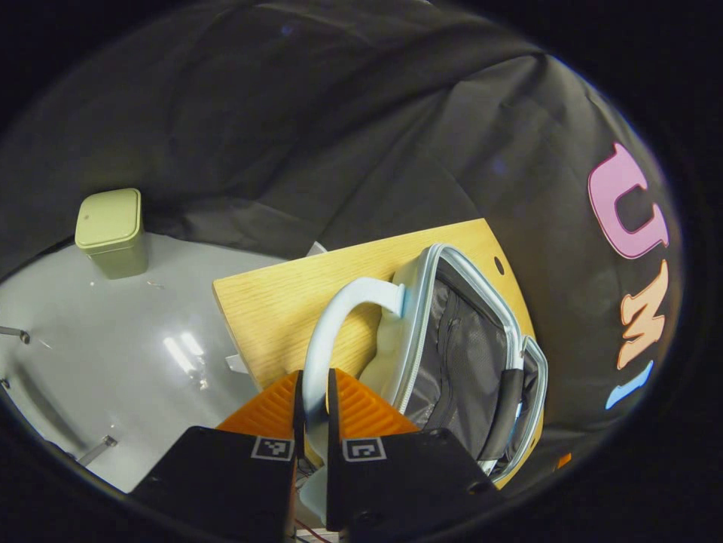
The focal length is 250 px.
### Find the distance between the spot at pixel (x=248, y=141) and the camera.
The distance from the camera to the spot at pixel (x=248, y=141) comes out to 42.6 centimetres.

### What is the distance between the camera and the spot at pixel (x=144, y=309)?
The spot at pixel (x=144, y=309) appears at a camera distance of 51.2 centimetres.

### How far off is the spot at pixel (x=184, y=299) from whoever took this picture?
The scene depth at the spot at pixel (x=184, y=299) is 61.0 centimetres.

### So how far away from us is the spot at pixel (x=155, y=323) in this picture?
Measured from the camera, the spot at pixel (x=155, y=323) is 52.2 centimetres away.

